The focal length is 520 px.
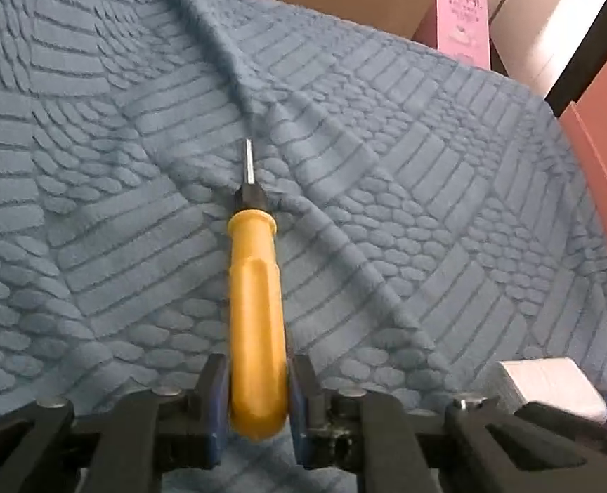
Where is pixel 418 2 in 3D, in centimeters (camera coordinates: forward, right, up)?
(88.7, 21.9, 45.0)

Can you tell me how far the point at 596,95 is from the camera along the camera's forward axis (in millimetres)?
376

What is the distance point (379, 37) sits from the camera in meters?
0.38

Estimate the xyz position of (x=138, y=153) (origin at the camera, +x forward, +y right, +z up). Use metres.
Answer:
(0.239, -0.078, 0.044)

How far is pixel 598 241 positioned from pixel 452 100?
147mm

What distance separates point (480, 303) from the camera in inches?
10.12

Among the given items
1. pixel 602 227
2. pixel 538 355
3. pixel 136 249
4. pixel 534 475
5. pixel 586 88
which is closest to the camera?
pixel 534 475

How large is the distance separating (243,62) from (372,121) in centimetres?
8.6

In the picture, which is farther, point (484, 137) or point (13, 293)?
point (484, 137)

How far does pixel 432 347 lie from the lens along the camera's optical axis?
0.712 ft

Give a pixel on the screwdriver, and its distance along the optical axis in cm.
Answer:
[257, 296], 16.0 cm

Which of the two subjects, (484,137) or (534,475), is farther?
(484,137)

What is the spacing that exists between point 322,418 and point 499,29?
1.40 meters

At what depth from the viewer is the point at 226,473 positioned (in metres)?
0.15

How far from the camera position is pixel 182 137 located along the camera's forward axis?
0.838ft

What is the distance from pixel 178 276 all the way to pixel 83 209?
5.2 centimetres

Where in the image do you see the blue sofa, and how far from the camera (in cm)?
(402,142), 31.4 cm

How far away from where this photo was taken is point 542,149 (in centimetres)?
37.1

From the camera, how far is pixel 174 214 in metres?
0.23
